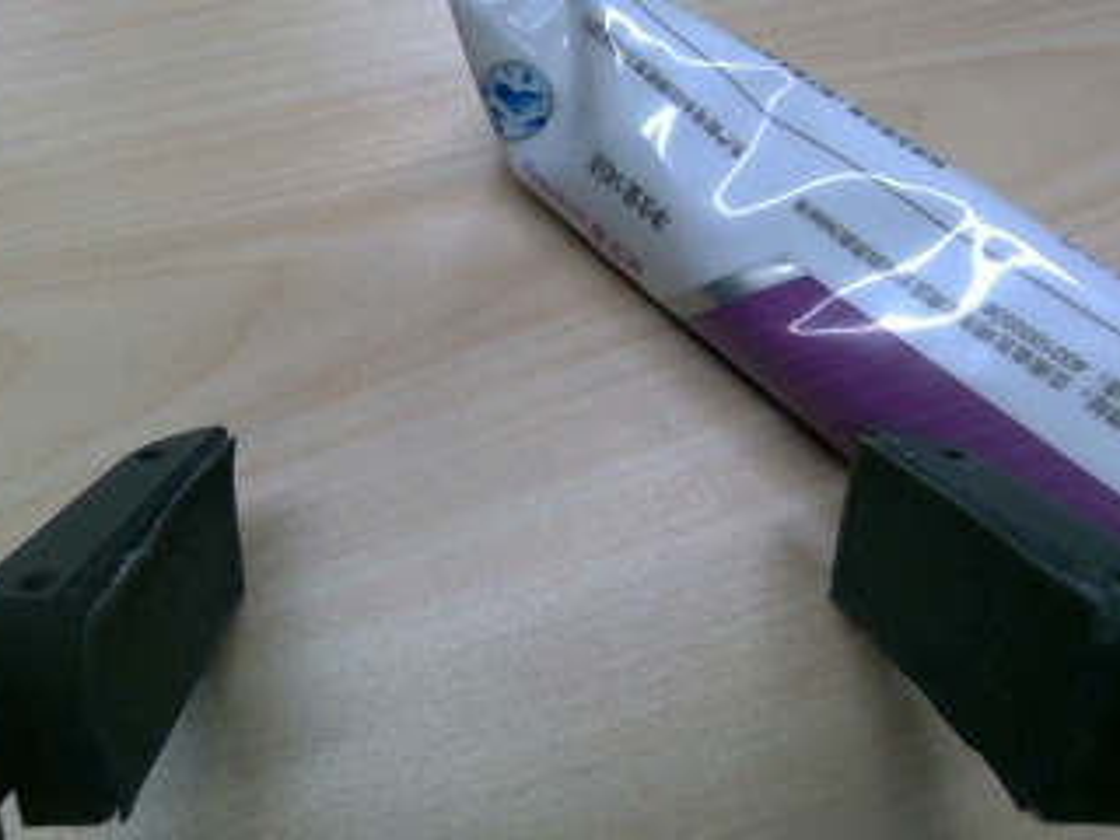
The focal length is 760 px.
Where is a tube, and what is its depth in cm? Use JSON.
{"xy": [915, 316], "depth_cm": 9.6}
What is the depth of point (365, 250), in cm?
13.1
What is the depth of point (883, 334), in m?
0.097
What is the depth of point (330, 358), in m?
0.120
